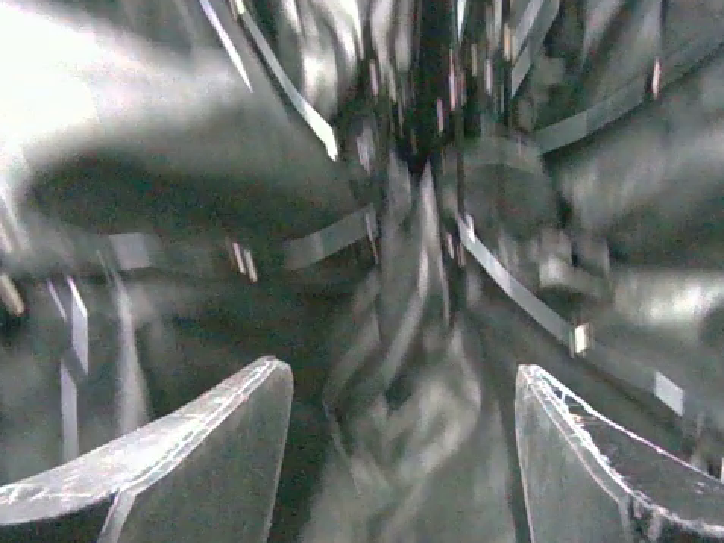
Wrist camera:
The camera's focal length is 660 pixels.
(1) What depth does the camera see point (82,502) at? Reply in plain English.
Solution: Point (82,502) sits 6.9 cm from the camera.
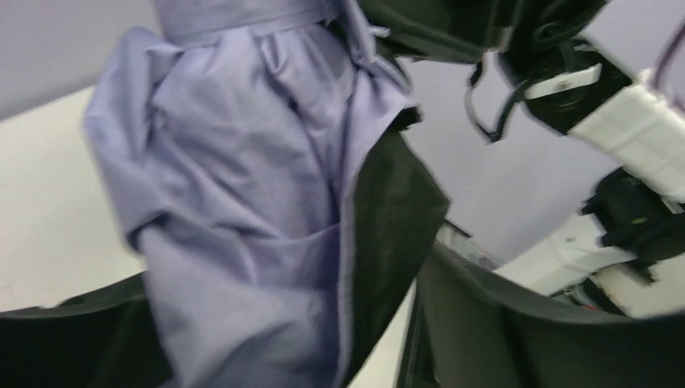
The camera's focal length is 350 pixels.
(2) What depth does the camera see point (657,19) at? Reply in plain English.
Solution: Point (657,19) sits 52.4 cm from the camera.
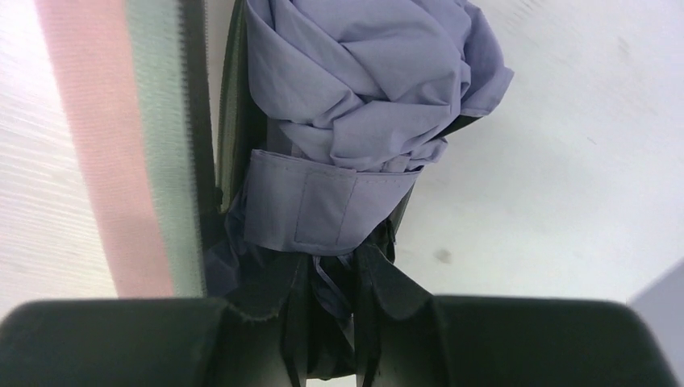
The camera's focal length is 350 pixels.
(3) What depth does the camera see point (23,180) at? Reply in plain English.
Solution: Point (23,180) sits 16.1 cm from the camera.
